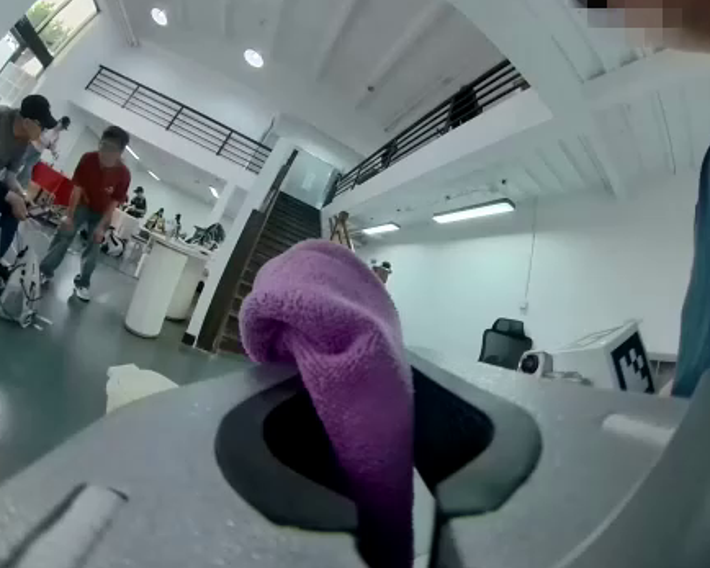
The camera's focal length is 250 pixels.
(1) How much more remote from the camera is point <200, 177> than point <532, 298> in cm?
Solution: Around 350 centimeters.
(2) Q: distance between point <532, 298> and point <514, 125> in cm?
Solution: Around 174 centimeters.
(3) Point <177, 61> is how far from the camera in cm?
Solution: Around 422 centimeters.
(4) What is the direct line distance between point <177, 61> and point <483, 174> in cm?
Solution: Around 811 centimeters.
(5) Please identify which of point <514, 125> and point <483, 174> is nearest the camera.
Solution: Point <514, 125>.
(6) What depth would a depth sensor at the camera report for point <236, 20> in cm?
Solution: Around 359 centimeters.
